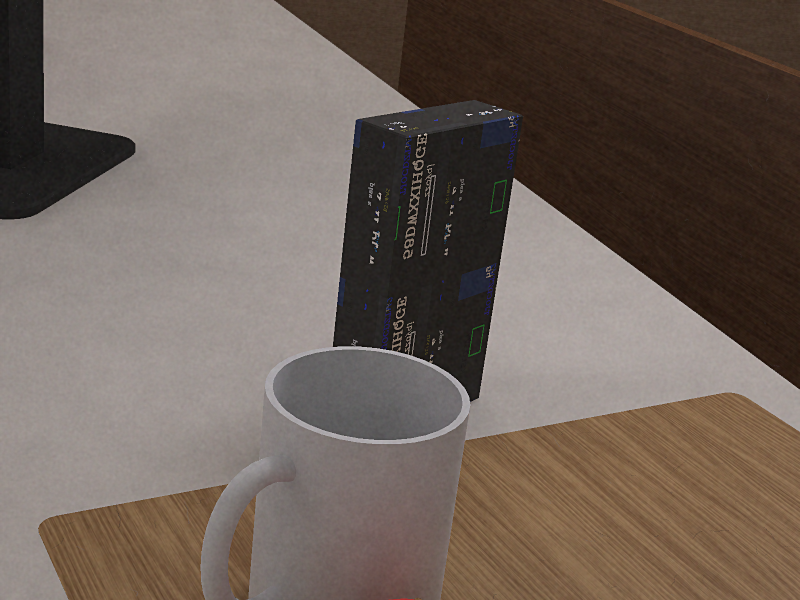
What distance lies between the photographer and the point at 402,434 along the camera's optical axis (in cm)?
50.7

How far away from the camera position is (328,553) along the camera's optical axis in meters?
0.45

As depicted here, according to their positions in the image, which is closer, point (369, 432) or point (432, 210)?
point (369, 432)

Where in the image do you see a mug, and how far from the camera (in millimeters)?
(346,486), 434 millimeters

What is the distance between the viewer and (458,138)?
0.60 meters

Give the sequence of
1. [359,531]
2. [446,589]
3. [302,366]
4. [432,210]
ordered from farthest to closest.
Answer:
[432,210], [446,589], [302,366], [359,531]

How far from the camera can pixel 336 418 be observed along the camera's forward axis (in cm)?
50.7

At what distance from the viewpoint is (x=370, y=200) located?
59.0 centimetres

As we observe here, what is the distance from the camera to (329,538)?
1.455 feet

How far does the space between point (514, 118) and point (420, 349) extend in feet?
0.43

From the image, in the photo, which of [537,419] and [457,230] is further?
[537,419]

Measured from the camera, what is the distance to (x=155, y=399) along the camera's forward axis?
654 mm

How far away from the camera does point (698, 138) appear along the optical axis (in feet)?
4.06

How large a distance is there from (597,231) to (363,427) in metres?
0.96

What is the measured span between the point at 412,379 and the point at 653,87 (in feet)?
2.94

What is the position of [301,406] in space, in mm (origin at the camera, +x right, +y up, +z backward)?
(-41, -44, -495)

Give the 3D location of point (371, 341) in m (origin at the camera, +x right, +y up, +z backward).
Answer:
(-0.015, -0.021, -0.612)

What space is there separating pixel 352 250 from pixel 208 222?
33.5cm
